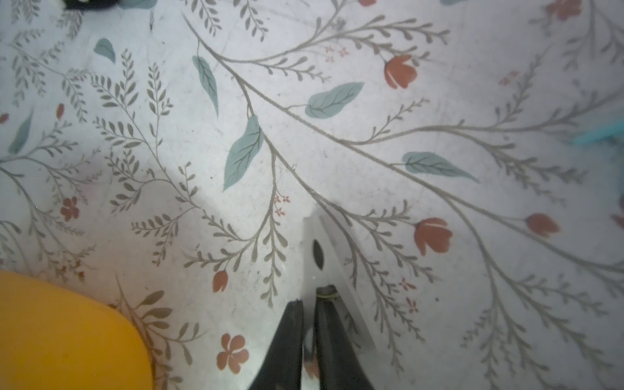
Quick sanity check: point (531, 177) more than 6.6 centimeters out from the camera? yes
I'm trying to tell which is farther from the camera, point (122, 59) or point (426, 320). point (122, 59)
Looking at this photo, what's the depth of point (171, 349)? about 11.0 centimeters
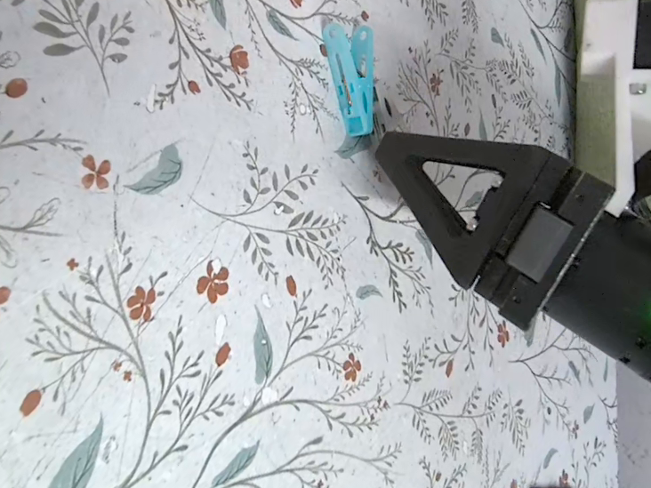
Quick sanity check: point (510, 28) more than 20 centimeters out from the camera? yes
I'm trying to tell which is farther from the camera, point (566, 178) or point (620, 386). point (620, 386)
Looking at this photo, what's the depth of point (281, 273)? about 28.5 centimeters
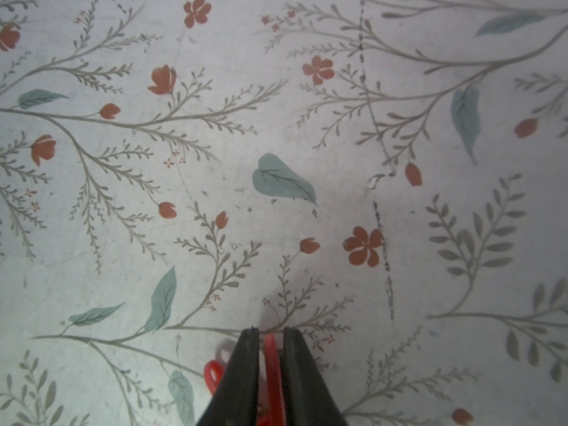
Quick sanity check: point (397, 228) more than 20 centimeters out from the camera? no
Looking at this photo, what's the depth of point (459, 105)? about 11.2 centimeters
